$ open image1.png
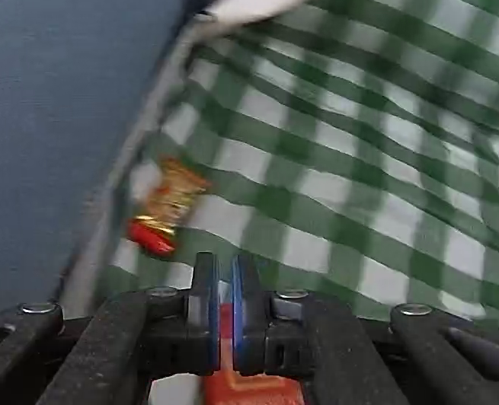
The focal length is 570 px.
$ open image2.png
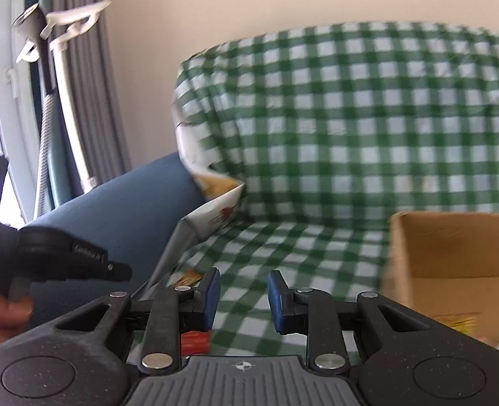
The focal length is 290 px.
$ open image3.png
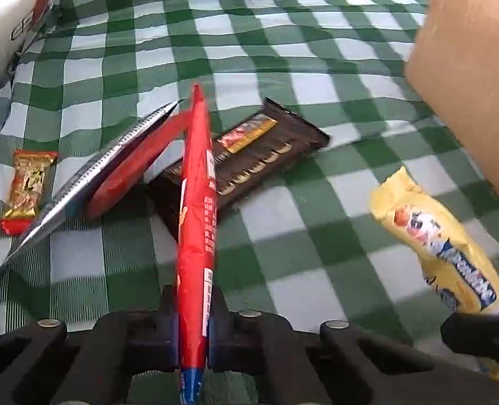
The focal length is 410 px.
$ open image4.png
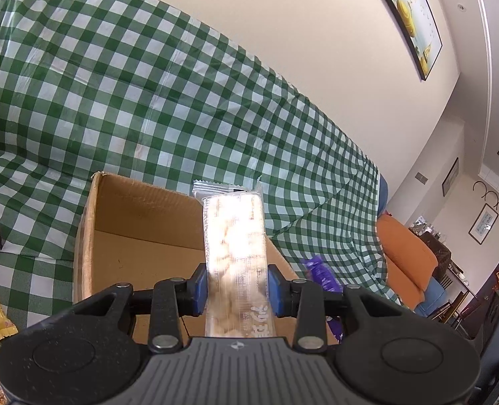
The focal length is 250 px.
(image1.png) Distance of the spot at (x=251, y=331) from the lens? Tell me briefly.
Estimated at 104 mm.

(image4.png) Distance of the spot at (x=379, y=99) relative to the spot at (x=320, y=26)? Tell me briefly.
599 mm

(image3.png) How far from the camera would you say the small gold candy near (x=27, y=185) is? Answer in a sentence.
The camera is 229 mm from the small gold candy near (x=27, y=185).

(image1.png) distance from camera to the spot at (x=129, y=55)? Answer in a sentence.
It's 261 mm away.

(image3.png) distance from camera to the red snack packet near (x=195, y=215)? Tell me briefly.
133 mm, roughly.

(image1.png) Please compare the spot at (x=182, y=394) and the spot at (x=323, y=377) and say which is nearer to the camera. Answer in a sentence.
I'd say the spot at (x=323, y=377).

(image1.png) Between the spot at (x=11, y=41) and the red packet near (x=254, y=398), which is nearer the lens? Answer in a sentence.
The spot at (x=11, y=41) is nearer.

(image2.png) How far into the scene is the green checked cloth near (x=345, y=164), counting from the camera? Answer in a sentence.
It's roughly 536 mm from the lens.

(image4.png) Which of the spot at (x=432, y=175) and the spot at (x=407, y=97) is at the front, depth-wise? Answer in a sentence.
The nearer one is the spot at (x=407, y=97).

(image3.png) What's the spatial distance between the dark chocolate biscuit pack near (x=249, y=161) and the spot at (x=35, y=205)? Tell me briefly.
Around 134 mm.

